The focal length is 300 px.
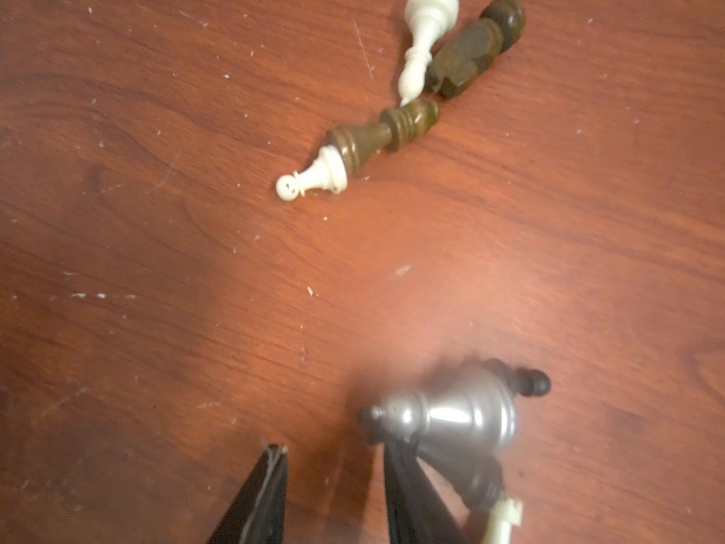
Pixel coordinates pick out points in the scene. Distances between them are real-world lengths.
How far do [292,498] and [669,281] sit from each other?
0.532 ft

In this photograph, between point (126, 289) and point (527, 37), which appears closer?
point (126, 289)

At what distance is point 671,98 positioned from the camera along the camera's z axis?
5.28 inches

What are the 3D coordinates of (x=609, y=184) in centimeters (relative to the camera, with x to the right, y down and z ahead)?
(9.7, -3.2, 12.9)

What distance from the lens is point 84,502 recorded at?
102mm

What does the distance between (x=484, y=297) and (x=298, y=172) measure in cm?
8.5

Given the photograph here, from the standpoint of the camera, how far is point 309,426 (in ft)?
0.360

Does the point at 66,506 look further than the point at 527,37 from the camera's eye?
No

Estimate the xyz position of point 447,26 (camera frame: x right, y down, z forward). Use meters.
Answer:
(0.032, -0.088, 0.120)

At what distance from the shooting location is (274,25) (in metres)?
0.123

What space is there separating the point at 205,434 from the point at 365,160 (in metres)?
0.112

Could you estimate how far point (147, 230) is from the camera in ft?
0.367

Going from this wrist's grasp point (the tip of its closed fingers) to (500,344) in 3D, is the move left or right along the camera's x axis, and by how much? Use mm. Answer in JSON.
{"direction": "right", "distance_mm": 59}

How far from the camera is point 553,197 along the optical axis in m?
0.126

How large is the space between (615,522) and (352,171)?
15.3cm

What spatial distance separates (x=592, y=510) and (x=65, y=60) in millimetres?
260

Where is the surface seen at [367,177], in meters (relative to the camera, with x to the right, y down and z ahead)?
(0.001, -0.035, 0.120)

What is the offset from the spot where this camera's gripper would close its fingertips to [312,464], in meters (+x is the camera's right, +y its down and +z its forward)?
(-0.011, 0.014, 0.014)

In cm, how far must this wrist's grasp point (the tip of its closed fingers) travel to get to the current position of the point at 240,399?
4.1

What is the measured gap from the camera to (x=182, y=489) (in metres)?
0.104

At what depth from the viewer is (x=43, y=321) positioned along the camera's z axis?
0.106m

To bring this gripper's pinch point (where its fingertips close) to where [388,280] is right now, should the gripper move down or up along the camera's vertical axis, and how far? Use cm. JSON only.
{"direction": "up", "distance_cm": 4.8}

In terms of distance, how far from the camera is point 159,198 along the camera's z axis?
11.3 centimetres

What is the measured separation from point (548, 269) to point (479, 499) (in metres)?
0.081
